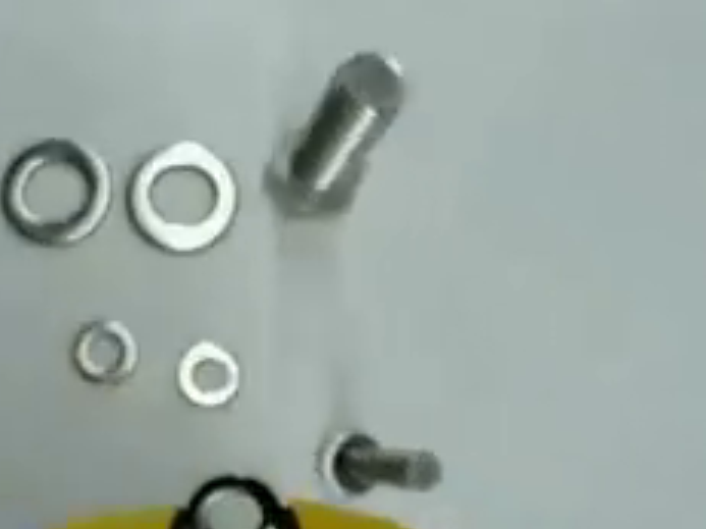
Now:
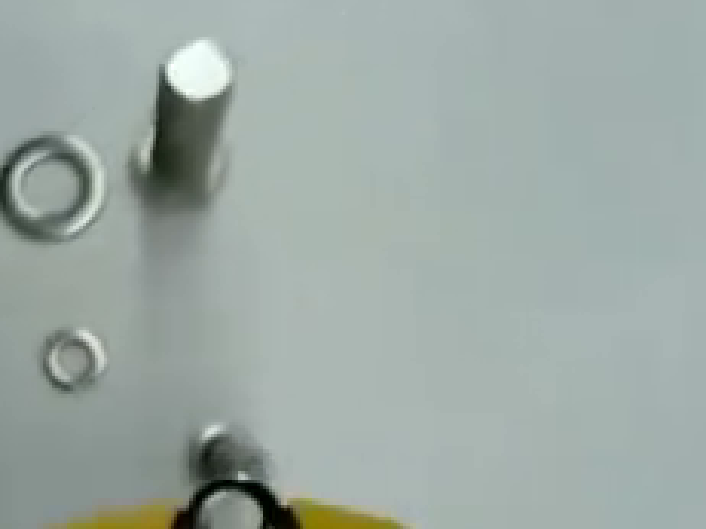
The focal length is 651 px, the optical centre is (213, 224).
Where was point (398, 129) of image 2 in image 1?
[507, 145]
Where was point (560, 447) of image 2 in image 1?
[656, 451]
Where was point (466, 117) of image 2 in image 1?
[565, 133]
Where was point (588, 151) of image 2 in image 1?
[671, 166]
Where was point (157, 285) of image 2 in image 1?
[289, 298]
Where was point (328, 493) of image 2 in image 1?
[454, 503]
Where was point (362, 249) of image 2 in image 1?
[480, 261]
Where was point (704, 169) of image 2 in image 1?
out of view
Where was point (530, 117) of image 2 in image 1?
[620, 134]
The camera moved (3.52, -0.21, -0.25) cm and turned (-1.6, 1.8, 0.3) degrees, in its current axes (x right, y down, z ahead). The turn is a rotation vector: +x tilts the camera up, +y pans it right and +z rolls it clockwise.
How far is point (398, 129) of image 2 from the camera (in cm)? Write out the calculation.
In image 1: (507, 145)
Lens distortion: too large to triangulate
Depth by eye ≈ 23.2 cm
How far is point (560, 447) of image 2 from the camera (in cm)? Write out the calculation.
In image 1: (656, 451)
Lens distortion: too large to triangulate
Depth by eye ≈ 20.6 cm
